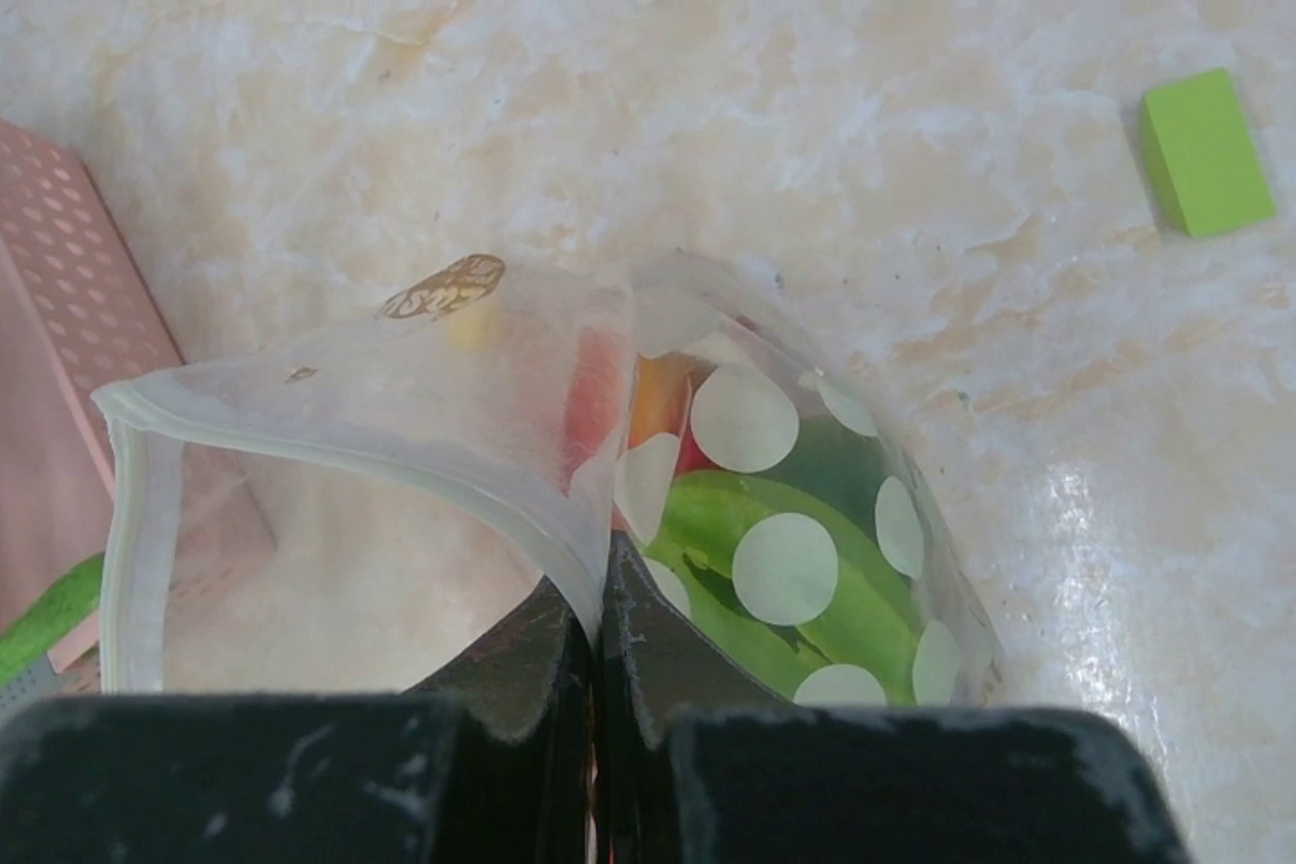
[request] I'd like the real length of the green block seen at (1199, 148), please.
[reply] 5.3 cm.
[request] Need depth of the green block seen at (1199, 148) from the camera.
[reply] 25.9 cm.
